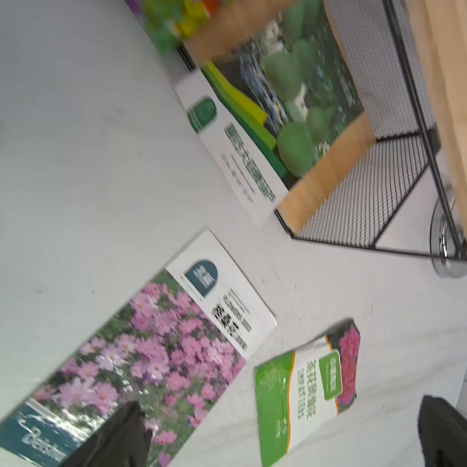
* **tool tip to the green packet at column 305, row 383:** 0.27 m
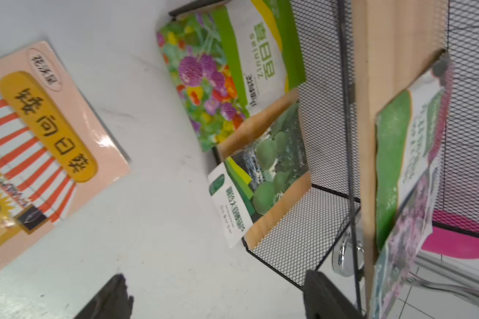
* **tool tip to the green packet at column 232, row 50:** 0.21 m
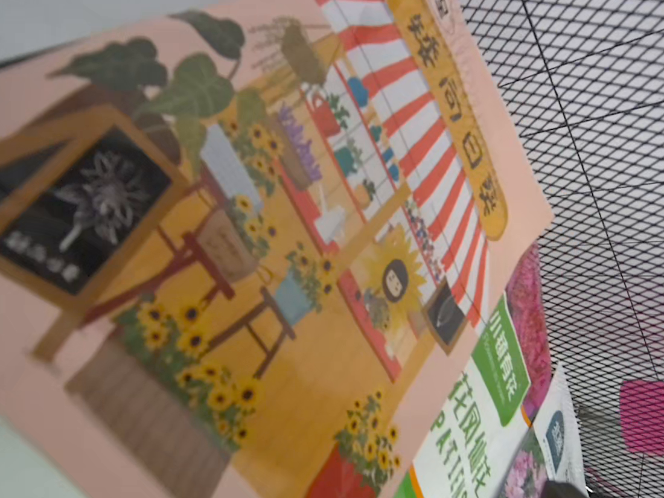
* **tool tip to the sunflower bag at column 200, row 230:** 0.06 m
